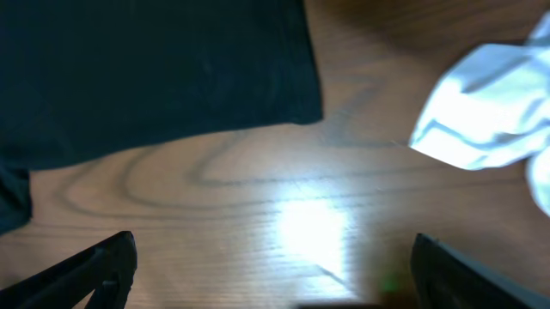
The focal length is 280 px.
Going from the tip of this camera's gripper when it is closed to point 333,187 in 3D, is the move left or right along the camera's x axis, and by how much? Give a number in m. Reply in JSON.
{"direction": "right", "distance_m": 0.053}

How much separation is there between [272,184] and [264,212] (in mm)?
29

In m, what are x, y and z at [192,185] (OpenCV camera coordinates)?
(-0.081, 0.033, 0.280)

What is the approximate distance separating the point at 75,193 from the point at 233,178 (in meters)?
0.21

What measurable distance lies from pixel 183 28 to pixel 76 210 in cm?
25.2

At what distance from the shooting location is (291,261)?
26.6 cm

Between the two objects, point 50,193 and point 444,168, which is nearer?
point 444,168

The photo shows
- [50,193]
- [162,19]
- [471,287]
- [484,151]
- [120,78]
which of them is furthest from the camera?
[50,193]

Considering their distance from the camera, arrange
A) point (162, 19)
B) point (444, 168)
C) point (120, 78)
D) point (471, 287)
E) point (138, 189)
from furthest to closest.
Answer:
point (138, 189) > point (120, 78) > point (162, 19) > point (444, 168) > point (471, 287)

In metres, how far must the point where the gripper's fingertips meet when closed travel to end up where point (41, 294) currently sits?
0.06

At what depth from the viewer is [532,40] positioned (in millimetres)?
183

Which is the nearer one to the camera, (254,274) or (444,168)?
(444,168)

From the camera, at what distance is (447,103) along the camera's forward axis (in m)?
0.20

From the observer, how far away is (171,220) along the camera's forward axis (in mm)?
295

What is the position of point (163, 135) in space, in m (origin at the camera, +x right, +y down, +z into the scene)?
(-0.108, -0.018, 0.276)

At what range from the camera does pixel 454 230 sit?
8.71 inches

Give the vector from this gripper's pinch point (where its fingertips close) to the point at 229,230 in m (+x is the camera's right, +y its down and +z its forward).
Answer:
(-0.042, 0.042, 0.183)

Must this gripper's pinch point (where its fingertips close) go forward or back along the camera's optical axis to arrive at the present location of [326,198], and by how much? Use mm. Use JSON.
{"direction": "forward", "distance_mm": 150}

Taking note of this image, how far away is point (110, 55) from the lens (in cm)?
27.5

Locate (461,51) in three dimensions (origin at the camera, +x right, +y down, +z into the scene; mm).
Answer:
(135, -73, 196)

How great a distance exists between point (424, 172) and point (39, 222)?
0.45 m

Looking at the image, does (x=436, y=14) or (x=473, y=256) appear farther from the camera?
(x=473, y=256)

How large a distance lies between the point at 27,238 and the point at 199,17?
1.212 feet

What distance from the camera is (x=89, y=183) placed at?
1.038 feet

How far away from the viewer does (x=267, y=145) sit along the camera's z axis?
250 millimetres

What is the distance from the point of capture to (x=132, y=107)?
27.9 cm

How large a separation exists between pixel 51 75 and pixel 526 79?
0.42m
